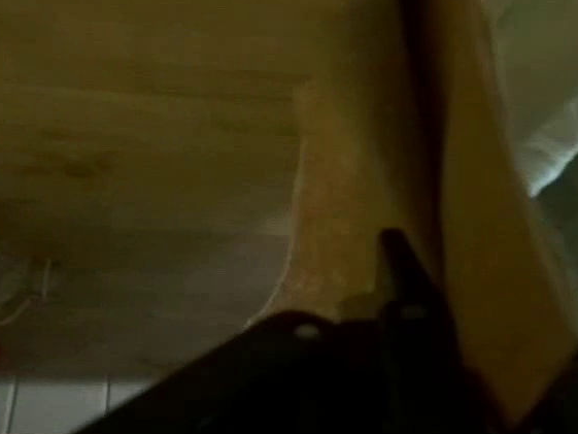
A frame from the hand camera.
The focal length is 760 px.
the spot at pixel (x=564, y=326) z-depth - 10.7 centimeters
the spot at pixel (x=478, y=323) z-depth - 12.2 centimeters
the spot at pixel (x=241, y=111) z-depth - 44.2 centimeters
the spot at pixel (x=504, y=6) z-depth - 21.7 centimeters
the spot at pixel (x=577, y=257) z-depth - 35.8 centimeters
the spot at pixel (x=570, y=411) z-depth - 9.6 centimeters
